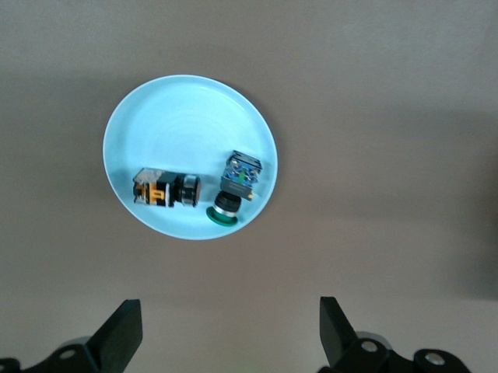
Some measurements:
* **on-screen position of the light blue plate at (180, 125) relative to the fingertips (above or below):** above
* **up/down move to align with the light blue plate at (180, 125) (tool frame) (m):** 0.117 up
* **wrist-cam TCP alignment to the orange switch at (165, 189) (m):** 0.080 to the left and 0.049 up
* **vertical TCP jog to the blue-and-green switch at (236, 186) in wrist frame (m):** 0.052 up
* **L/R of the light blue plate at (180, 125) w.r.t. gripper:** left
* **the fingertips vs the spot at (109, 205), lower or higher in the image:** lower
